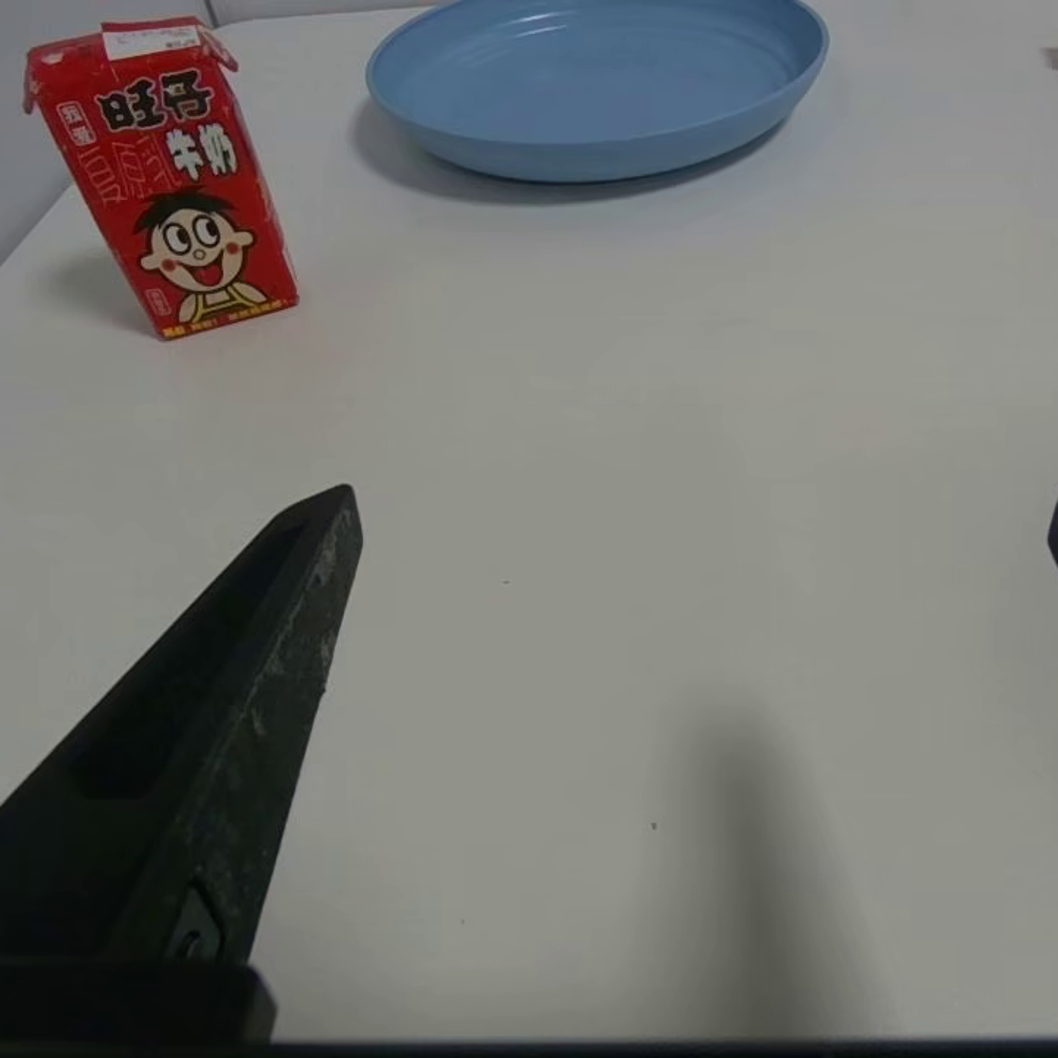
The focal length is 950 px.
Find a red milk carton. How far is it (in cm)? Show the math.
Position in the image: (168, 184)
Edges: (83, 196), (255, 150)
Apparent size = √((255 - 83)² + (196 - 150)²) = 178 px
Actual size ≈ 5.2 cm
Distance = focal length · actual size / apparent size = 950 · 5.2 / 178 = 27.8 cm
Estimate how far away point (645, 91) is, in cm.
42.9
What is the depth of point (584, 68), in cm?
45.2
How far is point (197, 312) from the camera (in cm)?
31.6
